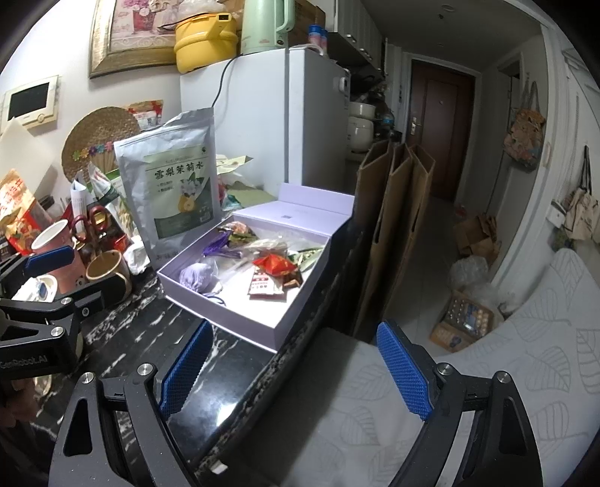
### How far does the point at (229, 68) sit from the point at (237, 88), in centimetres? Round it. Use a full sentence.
As the crow flies, the point at (237, 88) to the point at (229, 68) is 8 centimeters.

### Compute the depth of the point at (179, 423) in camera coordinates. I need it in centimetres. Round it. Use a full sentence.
Along the camera's viewing axis, the point at (179, 423) is 20 centimeters out.

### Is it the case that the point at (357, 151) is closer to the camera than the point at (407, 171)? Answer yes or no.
No.

